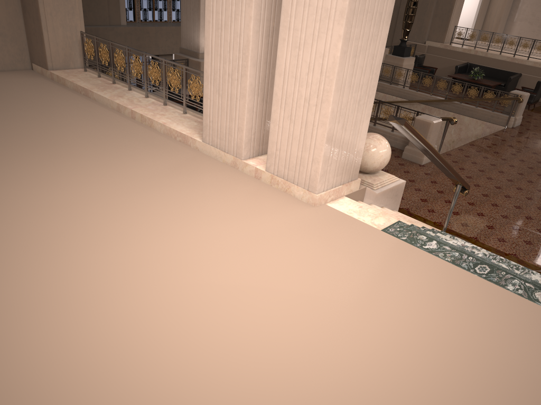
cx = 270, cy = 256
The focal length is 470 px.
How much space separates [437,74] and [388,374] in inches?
671

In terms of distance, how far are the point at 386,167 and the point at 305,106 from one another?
4603mm

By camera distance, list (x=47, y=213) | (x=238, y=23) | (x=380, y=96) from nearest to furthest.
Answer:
(x=47, y=213) < (x=238, y=23) < (x=380, y=96)

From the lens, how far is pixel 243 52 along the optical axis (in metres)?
4.56

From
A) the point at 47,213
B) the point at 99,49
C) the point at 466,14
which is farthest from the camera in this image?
the point at 466,14

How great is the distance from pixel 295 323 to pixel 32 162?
3455mm

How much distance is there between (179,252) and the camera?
3.62 m

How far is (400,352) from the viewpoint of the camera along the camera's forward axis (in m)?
2.90

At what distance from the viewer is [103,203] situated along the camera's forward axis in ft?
13.8

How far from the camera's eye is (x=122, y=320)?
9.50 ft

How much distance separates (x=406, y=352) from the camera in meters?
2.91

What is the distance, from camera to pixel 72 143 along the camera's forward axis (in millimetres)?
5346

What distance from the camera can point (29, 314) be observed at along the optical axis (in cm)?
287

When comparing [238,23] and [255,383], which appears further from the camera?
[238,23]

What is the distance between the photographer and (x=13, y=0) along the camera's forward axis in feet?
24.6

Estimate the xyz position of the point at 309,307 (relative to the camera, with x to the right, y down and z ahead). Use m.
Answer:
(0.27, 0.36, 3.19)

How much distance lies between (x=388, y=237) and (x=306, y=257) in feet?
2.97

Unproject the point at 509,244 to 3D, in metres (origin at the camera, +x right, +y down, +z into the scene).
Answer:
(3.27, -0.15, 6.37)

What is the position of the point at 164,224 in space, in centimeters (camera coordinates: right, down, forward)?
(-90, -26, 396)

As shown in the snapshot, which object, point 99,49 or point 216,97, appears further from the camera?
point 99,49

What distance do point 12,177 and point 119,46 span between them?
13031 mm

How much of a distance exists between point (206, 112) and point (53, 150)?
1738 mm

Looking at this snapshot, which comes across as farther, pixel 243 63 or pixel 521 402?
pixel 243 63
